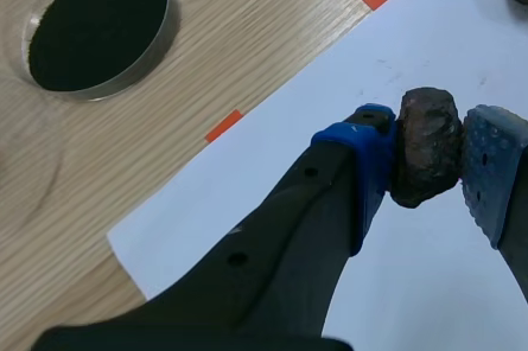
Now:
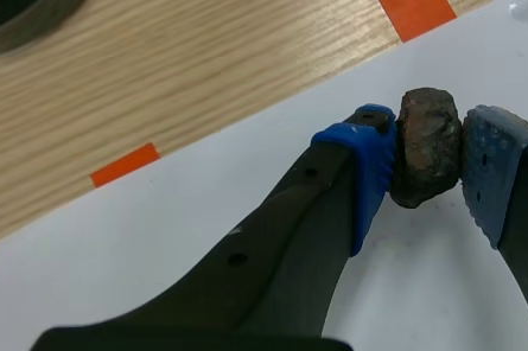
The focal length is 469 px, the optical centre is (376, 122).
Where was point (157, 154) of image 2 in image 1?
[241, 114]
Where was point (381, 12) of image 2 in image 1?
out of view
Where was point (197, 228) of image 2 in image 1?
[277, 149]
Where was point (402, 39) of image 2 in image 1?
[372, 9]
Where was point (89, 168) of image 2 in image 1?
[203, 133]
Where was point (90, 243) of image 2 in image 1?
[216, 174]
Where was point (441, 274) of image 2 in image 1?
hidden
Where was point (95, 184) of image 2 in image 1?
[209, 141]
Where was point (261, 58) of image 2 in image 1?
[289, 43]
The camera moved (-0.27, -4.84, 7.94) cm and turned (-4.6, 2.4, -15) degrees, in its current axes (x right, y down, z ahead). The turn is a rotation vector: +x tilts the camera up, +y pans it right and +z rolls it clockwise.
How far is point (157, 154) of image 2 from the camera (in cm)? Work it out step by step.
Match in image 1: (241, 114)
Lens distortion: small
Corrected for the turn = (241, 114) rotated by (4.6, -2.4, 15) degrees = (230, 38)
Disparity in y = 38 − 154 = -116 px
Pixels from centre = 38 − 122 = -84 px
Depth = (focal length × move down − pixels from centre × move ahead) / disparity = (469 × (-4.84) − (-84) × 7.94) / (-116) = (-2269.96 − (-666.96)) / (-116) = -1603 / (-116) = 13.8 cm
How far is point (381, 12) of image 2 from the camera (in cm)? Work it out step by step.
Match in image 1: out of view, so can't triangulate
Depth by eye ≈ 15.1 cm
